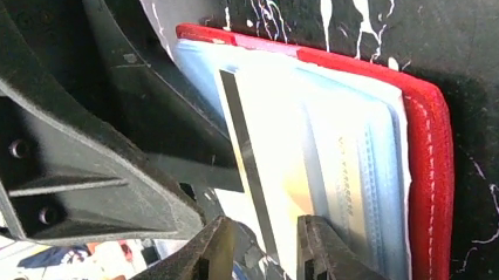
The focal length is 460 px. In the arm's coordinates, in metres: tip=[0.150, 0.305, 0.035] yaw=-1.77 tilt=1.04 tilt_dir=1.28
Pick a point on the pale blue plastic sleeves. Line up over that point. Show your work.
Pale blue plastic sleeves: pixel (364, 162)
Going straight down, the gripper lands at: (298, 208)
Error right in the picture ≈ 0.024 m
Error up in the picture ≈ 0.042 m
Picture right, in the arm's axes = (cos(yaw), sin(yaw)) = (cos(-1.77), sin(-1.77)) = (-0.198, -0.980)
Picture up, in the arm's axes = (-sin(yaw), cos(yaw)) = (0.980, -0.198)
Move = error right × picture right + error up × picture up = 0.024 × (-0.198, -0.980) + 0.042 × (0.980, -0.198) = (0.036, -0.032) m
Goal = tip + move = (0.150, 0.305) + (0.036, -0.032) = (0.186, 0.273) m
Length of the move = √(0.036² + (-0.032)²) = 0.048 m
Lined up to begin with (within 0.02 m)? 0.048 ≥ 0.02, so no
